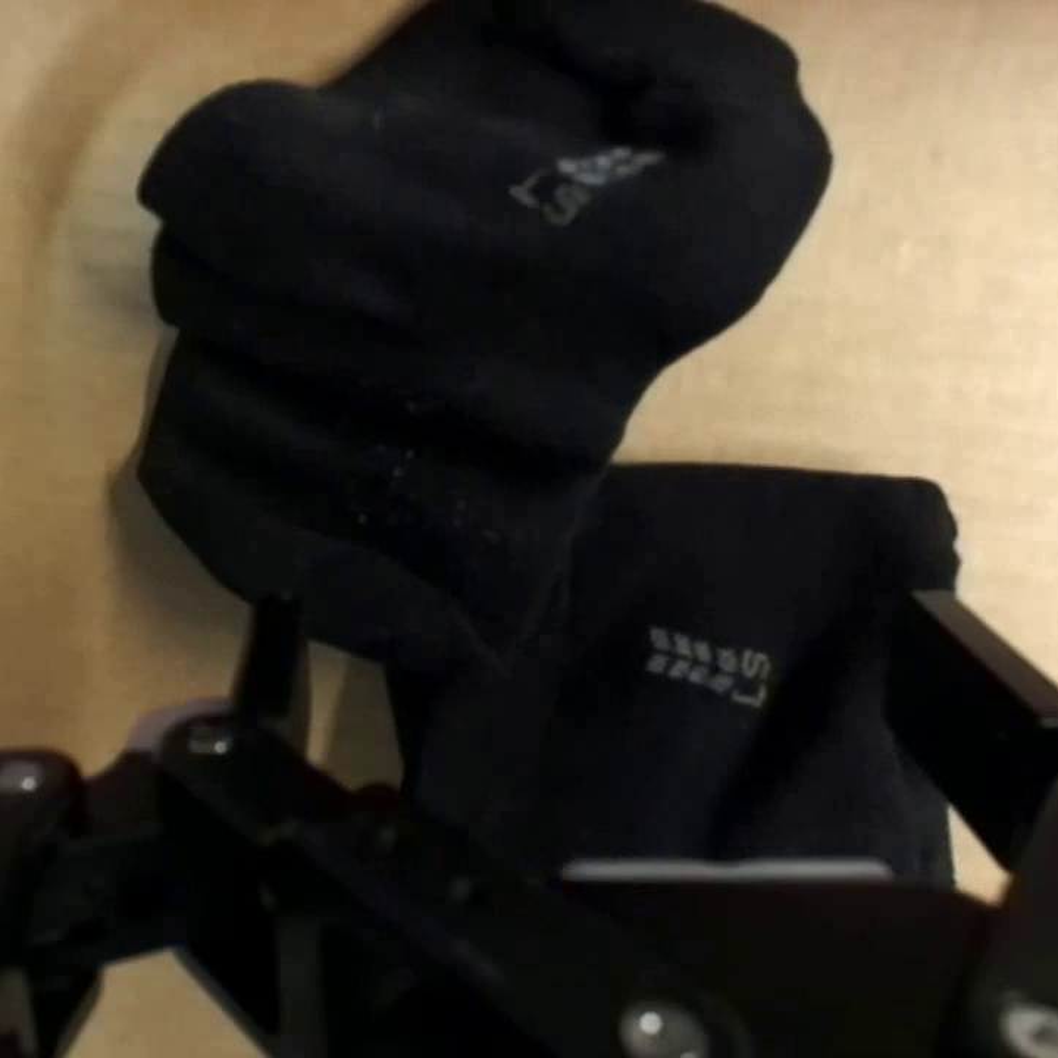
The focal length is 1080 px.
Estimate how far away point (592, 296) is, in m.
0.163
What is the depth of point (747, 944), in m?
0.088
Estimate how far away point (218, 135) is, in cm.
16.4
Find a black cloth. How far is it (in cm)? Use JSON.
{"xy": [473, 225], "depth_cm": 16.1}
